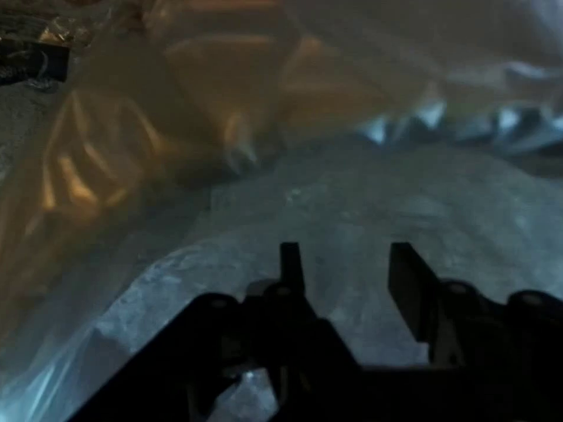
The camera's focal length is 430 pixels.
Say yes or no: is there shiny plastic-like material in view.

Yes, there is.

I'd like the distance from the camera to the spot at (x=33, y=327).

~0.083 m.

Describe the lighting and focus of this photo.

Dim and rather blurry.

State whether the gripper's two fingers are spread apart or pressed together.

The two fingers are spread apart.

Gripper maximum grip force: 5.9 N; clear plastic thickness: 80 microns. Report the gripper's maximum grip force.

5.9 N

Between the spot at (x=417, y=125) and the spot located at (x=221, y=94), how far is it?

~0.036 m.

